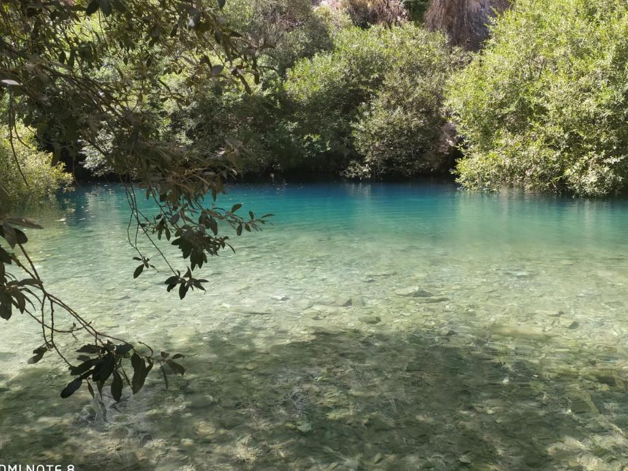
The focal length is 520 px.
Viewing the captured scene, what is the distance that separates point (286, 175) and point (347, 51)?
7.92 metres

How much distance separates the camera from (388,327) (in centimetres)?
546

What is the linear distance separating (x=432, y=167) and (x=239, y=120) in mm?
10728

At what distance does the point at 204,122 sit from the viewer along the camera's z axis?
26825mm

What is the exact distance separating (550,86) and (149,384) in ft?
64.6

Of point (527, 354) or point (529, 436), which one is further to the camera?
point (527, 354)

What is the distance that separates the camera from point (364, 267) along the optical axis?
8087mm

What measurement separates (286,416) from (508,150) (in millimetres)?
18625

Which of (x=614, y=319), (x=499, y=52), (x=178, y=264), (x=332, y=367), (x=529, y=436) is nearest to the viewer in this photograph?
(x=529, y=436)

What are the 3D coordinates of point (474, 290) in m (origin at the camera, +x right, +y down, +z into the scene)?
(2.06, 0.71, 6.71)

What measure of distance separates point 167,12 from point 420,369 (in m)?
3.31

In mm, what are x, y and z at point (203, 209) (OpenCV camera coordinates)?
(-558, -130, 2645)

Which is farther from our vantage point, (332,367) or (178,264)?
(178,264)

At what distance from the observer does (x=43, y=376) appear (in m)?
4.42

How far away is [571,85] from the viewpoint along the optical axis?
61.7 feet

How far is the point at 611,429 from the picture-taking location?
11.2 feet

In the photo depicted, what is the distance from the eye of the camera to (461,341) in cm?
500

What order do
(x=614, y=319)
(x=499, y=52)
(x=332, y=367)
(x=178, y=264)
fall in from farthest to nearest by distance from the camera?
(x=499, y=52) > (x=178, y=264) > (x=614, y=319) > (x=332, y=367)

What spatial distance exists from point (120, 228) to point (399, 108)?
1790cm

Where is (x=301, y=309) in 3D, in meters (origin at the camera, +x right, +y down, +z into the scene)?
(-0.15, 0.86, 6.13)

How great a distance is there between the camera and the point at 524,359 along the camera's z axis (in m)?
4.53

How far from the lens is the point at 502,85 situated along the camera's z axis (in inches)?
810

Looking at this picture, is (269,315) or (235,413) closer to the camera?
(235,413)
